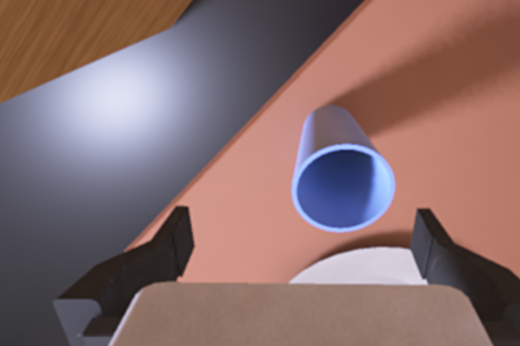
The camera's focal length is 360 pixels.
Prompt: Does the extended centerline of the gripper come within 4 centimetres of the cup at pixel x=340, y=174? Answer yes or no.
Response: No.

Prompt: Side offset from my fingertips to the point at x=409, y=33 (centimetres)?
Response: Right: 8.8 centimetres.

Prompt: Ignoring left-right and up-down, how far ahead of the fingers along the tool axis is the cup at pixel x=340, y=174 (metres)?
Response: 0.151 metres.

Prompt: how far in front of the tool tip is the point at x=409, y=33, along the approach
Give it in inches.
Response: 7.6 inches.

